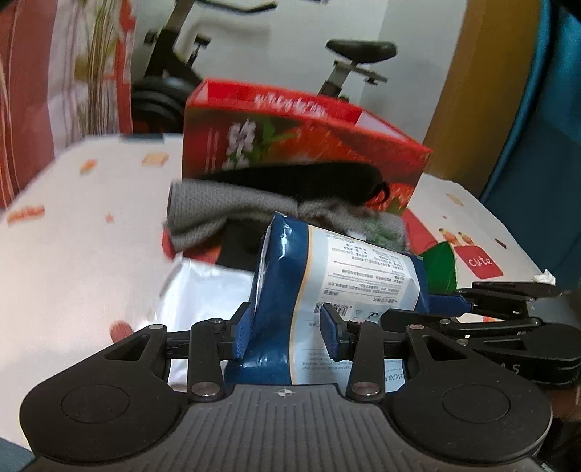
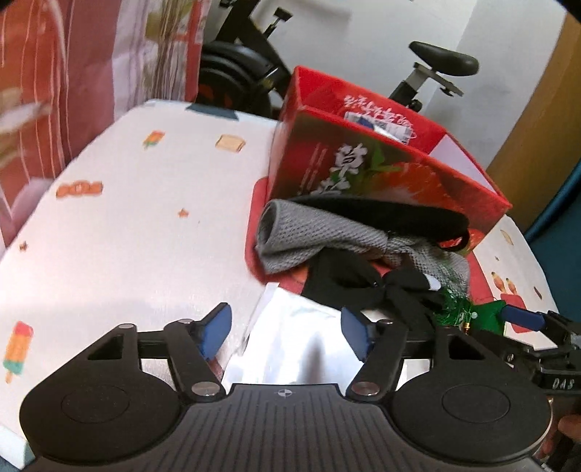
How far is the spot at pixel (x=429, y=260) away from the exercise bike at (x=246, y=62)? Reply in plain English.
29.2 in or so.
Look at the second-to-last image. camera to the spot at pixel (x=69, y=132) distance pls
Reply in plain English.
Its depth is about 14.0 in.
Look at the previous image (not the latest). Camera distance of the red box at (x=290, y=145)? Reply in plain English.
I'd estimate 10.7 in.
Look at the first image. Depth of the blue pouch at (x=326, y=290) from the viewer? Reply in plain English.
It's 5.9 in away.
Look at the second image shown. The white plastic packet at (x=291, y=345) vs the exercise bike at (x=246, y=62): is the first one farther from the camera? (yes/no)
no
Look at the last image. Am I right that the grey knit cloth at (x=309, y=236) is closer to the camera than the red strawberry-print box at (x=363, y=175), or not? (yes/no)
yes
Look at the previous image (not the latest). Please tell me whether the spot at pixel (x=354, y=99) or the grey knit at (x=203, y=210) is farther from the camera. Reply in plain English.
I think the spot at pixel (x=354, y=99).
